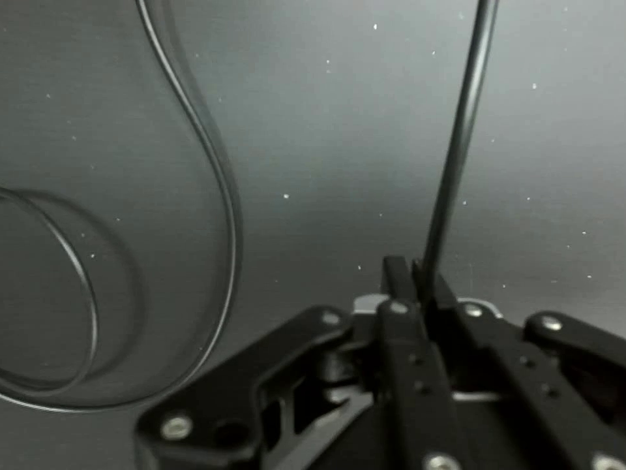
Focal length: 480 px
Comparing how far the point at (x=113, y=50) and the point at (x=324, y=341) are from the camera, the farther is the point at (x=113, y=50).
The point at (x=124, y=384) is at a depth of 30.9cm.
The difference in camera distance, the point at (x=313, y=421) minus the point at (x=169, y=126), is -14.6cm.
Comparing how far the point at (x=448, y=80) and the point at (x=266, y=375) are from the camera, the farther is the point at (x=448, y=80).
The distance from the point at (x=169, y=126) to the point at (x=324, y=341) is 19.1cm.
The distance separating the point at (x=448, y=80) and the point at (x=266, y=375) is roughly 20.4cm.
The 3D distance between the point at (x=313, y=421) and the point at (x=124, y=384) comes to 23.2cm.
